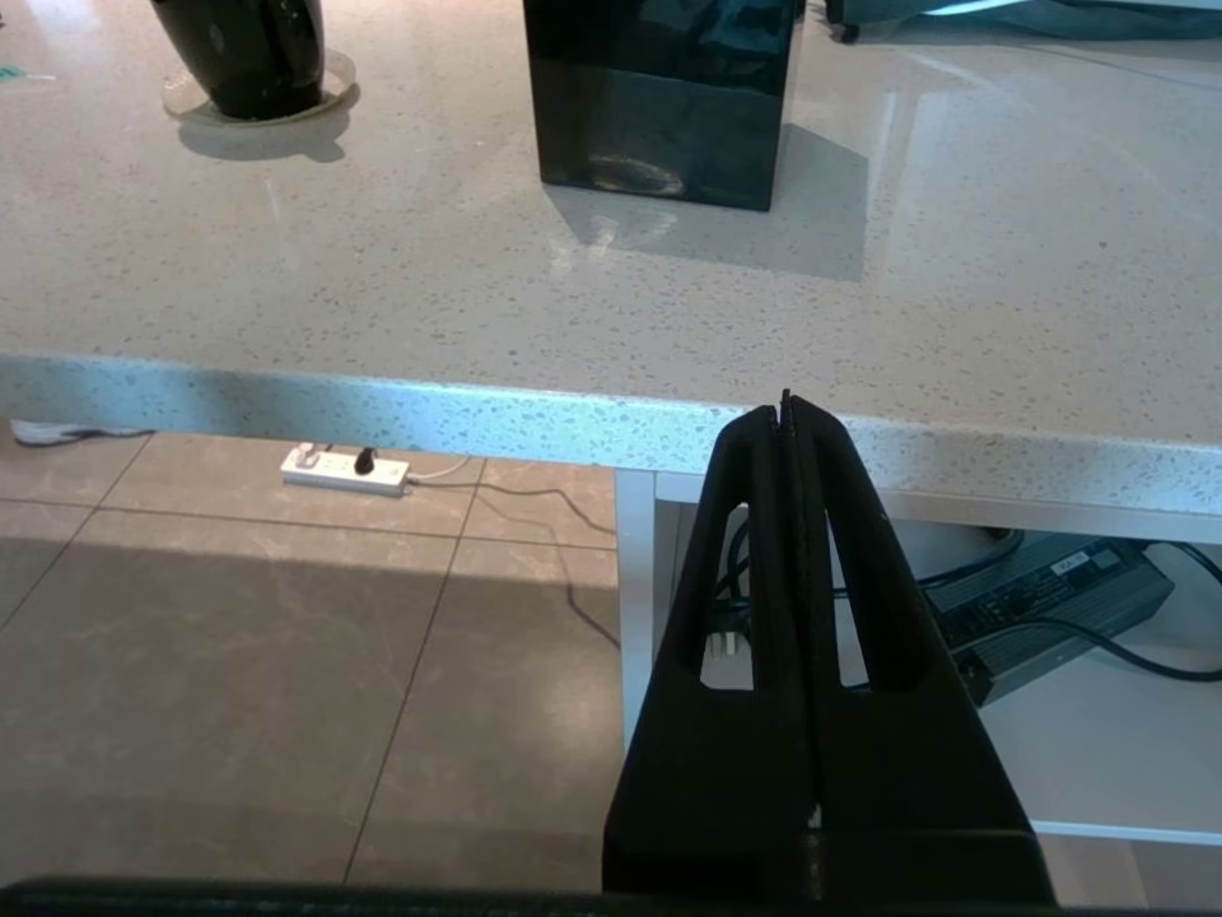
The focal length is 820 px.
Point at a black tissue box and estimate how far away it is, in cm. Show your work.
Location: (656, 71)
Edge pixels: (533, 105), (783, 105)
Size in pixels = 783 - 533 = 250 px
True size ~ 12.2 cm
Distance = focal length * true size / size in pixels = 820 * 12.2 / 250 = 40.0 cm
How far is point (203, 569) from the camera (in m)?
1.16
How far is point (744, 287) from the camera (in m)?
0.37
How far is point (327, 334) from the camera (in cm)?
33.2
